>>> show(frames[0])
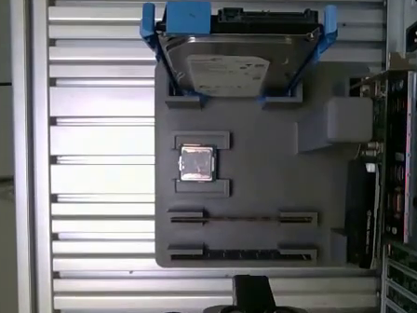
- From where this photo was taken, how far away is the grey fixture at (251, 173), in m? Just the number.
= 0.367
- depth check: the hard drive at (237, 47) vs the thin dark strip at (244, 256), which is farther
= thin dark strip
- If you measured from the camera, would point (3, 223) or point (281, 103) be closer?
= point (281, 103)
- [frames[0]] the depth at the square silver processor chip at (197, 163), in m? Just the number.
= 0.358
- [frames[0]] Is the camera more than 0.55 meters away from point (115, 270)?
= No.
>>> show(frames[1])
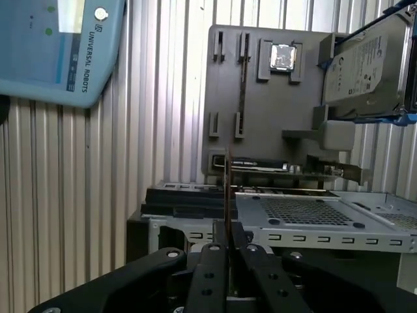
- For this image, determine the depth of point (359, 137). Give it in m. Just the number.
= 0.392
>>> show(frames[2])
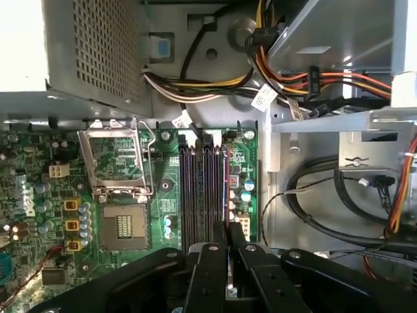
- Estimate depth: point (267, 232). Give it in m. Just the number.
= 0.247
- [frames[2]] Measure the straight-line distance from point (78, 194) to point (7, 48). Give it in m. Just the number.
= 0.171
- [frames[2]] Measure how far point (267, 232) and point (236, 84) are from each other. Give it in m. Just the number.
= 0.141
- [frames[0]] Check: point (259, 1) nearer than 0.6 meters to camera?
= Yes.
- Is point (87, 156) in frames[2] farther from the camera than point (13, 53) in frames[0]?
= No.
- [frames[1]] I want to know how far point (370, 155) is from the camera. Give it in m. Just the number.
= 0.395
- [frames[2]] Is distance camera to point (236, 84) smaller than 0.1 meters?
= No.
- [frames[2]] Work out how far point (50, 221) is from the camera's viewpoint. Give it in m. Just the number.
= 0.228
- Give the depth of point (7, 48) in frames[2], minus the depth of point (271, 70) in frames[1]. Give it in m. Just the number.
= -0.281
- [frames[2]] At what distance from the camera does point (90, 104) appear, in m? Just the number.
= 0.118
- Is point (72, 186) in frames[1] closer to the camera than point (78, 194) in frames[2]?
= No.
